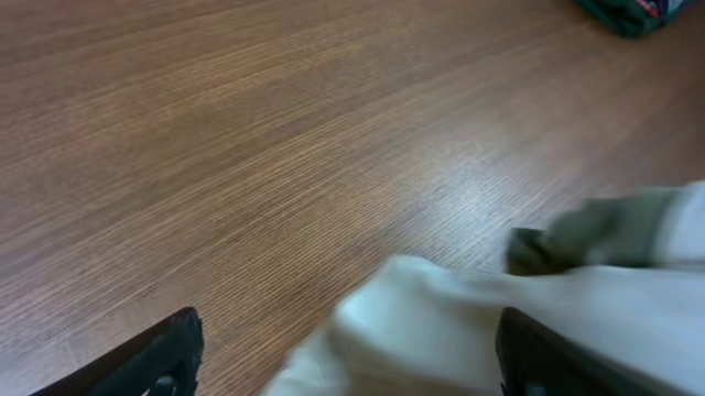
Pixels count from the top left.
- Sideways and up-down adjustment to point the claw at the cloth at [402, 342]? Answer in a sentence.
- That's 31 mm right and 102 mm down.
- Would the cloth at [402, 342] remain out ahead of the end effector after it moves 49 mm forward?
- yes
